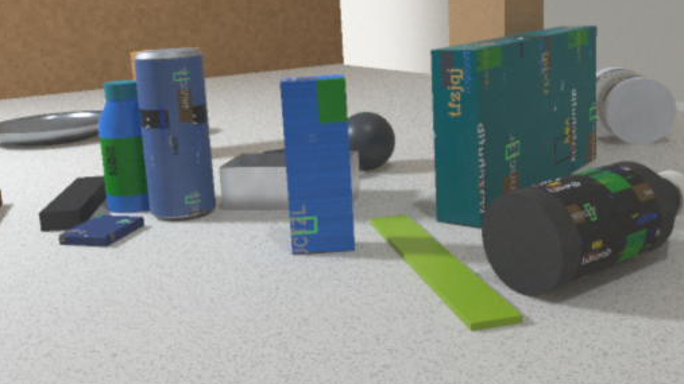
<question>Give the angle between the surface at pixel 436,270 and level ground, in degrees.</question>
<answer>0</answer>
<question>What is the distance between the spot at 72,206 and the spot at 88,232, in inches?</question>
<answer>2.2</answer>
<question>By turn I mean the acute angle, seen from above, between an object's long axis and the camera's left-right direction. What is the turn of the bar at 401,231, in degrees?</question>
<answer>77</answer>
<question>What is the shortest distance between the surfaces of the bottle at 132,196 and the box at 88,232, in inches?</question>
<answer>1.1</answer>
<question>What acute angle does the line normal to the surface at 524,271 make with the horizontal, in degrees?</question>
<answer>0</answer>
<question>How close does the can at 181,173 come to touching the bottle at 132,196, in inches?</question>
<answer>0.3</answer>
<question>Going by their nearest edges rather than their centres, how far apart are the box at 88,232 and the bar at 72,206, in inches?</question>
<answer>0.3</answer>
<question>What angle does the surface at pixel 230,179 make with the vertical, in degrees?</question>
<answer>0</answer>
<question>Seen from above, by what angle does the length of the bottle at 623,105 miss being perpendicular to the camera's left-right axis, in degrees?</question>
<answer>7</answer>
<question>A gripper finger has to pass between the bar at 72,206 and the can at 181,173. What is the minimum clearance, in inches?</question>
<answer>2.0</answer>
